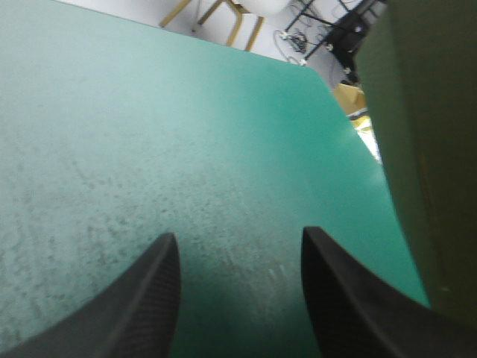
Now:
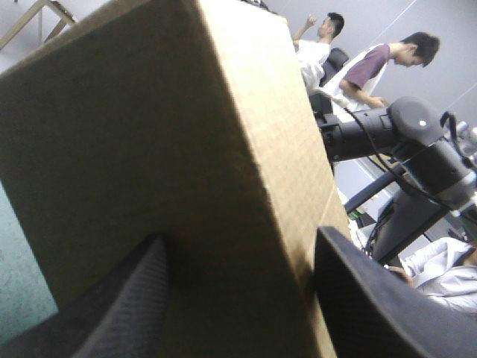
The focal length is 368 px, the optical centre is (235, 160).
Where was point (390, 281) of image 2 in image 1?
on the gripper
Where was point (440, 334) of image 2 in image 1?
on the gripper
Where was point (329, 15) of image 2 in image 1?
out of view
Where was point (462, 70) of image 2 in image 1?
out of view
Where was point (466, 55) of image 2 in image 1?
out of view
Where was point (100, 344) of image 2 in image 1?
on the gripper
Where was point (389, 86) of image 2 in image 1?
out of view
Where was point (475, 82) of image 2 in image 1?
out of view
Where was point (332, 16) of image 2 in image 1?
out of view
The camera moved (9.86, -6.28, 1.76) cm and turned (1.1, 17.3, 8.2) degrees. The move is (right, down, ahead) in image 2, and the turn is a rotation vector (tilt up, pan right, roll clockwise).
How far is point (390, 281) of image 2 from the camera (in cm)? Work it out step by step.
In image 1: it moves with the camera, so can't triangulate
Depth by eye ≈ 8.3 cm
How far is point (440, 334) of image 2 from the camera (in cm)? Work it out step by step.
In image 1: it moves with the camera, so can't triangulate
Depth by eye ≈ 6.2 cm
